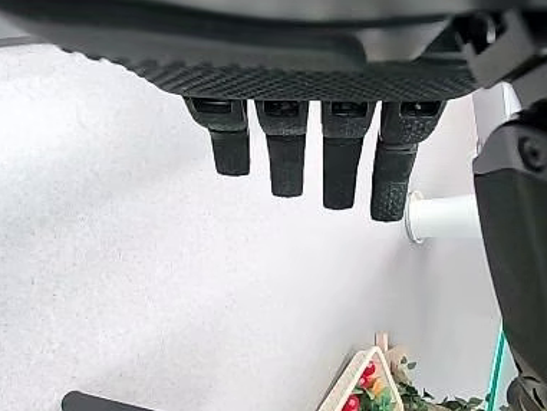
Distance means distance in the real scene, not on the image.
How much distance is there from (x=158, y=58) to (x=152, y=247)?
2.649 feet

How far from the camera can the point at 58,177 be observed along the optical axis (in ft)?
2.33

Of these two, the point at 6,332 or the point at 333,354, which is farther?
the point at 333,354

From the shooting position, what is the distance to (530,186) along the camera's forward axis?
60mm

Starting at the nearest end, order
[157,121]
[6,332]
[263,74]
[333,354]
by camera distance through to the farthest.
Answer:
[263,74], [6,332], [157,121], [333,354]

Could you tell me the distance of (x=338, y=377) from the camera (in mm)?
1367

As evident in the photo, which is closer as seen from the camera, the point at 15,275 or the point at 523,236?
the point at 523,236

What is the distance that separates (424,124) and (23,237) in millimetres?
674

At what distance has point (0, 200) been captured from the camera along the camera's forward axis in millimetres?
641

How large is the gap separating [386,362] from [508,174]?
1.71 metres

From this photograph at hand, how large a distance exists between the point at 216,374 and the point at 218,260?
0.25m

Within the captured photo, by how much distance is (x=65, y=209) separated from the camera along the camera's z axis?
714 millimetres

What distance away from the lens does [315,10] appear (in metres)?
0.05

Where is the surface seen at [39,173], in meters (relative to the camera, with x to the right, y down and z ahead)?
(-0.351, -0.047, 0.688)

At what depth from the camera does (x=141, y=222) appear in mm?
827

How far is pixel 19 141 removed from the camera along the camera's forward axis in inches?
26.46

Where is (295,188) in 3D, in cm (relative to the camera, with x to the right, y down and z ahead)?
(0.9, -0.7, 17.8)

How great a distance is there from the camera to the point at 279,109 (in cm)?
13.4

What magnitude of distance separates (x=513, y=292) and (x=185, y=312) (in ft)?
2.85

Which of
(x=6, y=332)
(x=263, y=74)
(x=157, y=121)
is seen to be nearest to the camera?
(x=263, y=74)

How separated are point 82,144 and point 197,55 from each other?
2.470 feet

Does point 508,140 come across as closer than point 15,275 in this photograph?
Yes

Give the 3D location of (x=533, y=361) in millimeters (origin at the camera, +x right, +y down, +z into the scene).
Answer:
(47, 28, 74)
